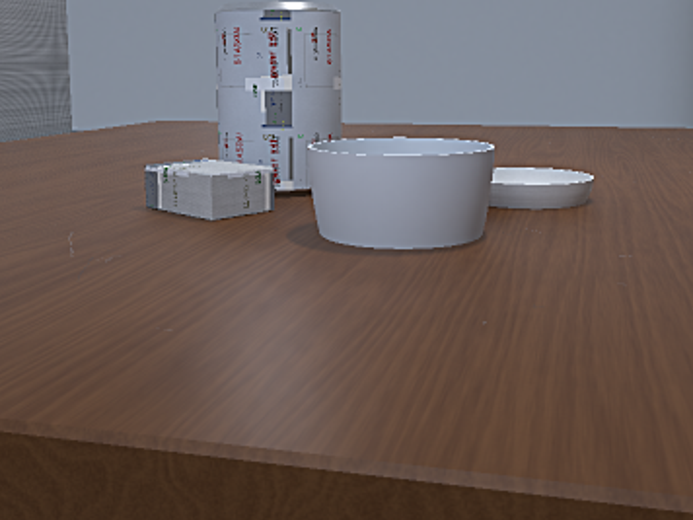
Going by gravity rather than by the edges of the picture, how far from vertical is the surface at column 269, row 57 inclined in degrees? 0
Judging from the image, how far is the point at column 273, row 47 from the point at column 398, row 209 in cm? 16.5
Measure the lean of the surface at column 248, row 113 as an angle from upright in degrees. 0
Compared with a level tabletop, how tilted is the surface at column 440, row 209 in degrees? 82
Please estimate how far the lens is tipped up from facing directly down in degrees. 77
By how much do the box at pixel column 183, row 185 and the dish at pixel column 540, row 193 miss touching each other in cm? 10.5
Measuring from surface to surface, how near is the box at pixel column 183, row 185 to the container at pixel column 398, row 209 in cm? 4.3
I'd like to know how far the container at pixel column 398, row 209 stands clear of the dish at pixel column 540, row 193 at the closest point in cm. 4.3
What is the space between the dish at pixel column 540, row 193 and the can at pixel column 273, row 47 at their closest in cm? 7.3
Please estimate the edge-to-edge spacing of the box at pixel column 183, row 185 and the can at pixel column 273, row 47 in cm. 1.8
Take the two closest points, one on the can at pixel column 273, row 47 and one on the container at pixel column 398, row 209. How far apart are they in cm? 7.1
